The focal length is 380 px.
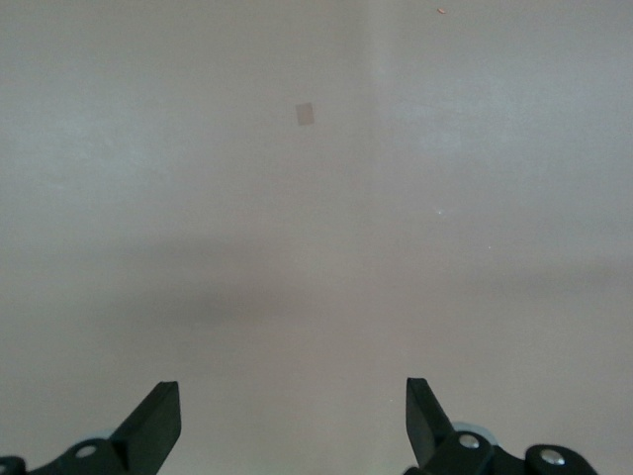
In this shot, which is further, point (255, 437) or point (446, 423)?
point (255, 437)

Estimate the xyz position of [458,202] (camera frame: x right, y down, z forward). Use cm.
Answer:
(20.6, -5.9, 56.9)

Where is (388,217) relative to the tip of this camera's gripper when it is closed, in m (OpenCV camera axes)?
(0.113, -0.099, 0.412)

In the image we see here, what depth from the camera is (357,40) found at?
0.532 m

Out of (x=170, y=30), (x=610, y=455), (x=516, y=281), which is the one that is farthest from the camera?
(x=610, y=455)

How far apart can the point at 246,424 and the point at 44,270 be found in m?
0.414

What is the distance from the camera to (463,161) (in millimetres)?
558

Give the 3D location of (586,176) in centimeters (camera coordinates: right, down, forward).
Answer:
(39.0, -9.5, 55.6)

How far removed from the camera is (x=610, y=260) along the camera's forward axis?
578mm

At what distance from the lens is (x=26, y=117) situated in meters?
0.565

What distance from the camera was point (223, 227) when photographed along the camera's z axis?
0.587 metres

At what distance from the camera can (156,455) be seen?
0.131 meters

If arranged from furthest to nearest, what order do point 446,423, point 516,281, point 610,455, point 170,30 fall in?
point 610,455 → point 516,281 → point 170,30 → point 446,423

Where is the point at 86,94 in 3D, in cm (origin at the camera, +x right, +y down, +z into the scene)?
(-34.1, -21.6, 55.7)

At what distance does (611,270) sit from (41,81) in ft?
2.946

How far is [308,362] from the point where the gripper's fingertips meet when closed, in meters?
0.479

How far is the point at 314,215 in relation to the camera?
579 millimetres

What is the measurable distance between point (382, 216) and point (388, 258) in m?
0.066

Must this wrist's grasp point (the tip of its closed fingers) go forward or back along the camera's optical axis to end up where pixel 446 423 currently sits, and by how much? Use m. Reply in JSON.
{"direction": "back", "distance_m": 0.049}

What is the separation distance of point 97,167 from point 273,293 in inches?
12.92

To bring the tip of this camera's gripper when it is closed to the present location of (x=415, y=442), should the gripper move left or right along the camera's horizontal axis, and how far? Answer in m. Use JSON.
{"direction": "right", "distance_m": 0.044}

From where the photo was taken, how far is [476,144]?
0.553 metres

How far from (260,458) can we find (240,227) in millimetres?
405

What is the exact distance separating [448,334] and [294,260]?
0.892ft

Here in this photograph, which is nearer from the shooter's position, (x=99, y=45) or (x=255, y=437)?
(x=99, y=45)

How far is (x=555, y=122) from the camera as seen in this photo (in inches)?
21.42

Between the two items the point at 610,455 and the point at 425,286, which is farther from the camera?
the point at 610,455
